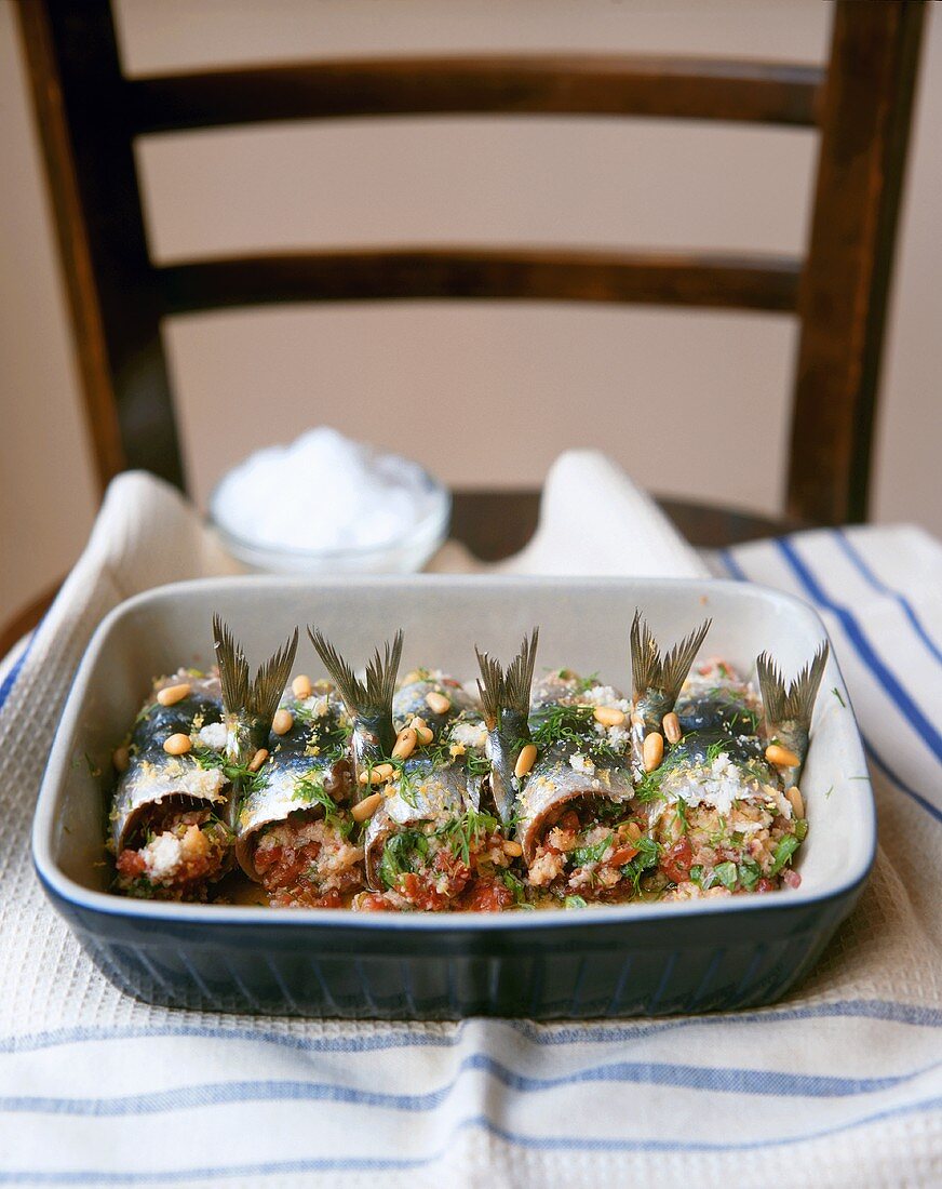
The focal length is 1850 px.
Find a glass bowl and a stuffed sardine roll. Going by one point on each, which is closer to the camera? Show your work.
Glass bowl: pixel (347, 559), depth ≈ 75.5 cm
Stuffed sardine roll: pixel (729, 786), depth ≈ 57.1 cm
Comparison: 57.1 < 75.5
Closer to the camera: stuffed sardine roll
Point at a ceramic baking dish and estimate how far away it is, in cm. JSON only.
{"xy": [449, 946], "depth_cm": 52.0}
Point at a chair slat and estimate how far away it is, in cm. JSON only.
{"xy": [482, 88], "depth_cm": 83.1}
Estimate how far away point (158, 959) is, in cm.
53.4
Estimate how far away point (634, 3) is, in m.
1.083
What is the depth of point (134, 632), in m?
0.635
